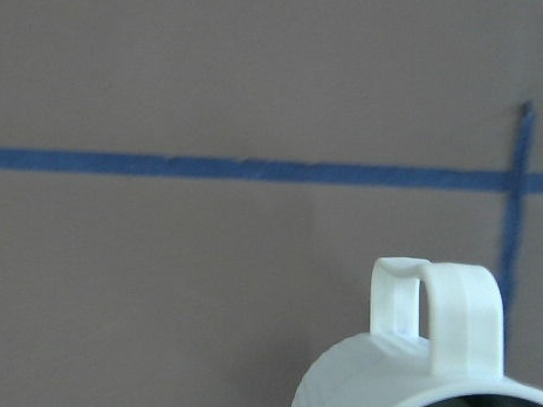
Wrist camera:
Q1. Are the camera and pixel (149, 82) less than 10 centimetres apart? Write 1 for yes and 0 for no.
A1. 0

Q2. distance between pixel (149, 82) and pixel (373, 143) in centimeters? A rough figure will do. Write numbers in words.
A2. Ten centimetres.

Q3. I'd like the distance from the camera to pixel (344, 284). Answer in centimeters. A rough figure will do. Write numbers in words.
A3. Twenty-five centimetres.

